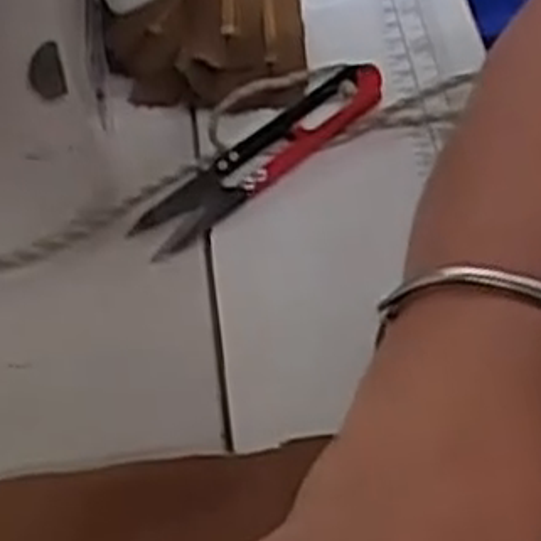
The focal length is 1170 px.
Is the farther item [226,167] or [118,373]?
[226,167]

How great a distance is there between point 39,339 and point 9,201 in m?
0.04

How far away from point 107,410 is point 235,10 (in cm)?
16.7

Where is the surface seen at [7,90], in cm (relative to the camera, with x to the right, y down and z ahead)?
(-7.6, -5.2, 33.9)

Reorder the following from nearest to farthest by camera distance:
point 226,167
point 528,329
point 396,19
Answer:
1. point 528,329
2. point 226,167
3. point 396,19

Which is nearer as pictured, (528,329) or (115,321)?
(528,329)

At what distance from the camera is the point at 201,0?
0.43 m

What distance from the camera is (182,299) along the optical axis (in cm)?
37.1

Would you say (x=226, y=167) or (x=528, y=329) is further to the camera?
(x=226, y=167)

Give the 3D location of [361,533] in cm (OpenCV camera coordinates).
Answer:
(1.9, 5.5, 24.2)

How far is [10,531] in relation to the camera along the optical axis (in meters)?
0.32

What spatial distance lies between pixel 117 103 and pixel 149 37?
27 mm

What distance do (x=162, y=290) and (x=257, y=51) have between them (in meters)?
0.11

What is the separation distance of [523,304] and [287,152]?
0.14m

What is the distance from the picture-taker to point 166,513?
31.5 centimetres

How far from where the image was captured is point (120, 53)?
437 millimetres

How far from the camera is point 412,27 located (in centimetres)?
45.4

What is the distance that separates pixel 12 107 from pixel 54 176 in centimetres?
3.1

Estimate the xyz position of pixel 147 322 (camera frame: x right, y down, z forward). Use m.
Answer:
(-0.039, 0.017, 0.368)

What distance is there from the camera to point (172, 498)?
31.8 cm

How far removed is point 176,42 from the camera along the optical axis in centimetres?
43.8

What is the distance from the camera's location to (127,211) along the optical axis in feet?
1.29

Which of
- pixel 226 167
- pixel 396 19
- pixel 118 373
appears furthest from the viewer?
pixel 396 19
